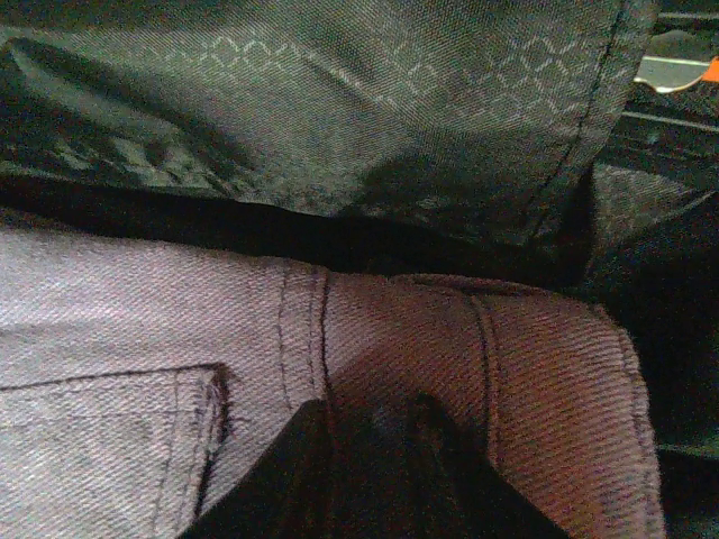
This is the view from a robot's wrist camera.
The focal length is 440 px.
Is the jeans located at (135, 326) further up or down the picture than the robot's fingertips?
up
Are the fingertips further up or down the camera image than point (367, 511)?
up
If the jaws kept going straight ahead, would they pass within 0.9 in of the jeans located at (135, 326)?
no
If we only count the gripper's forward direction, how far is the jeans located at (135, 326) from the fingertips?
about 13 mm
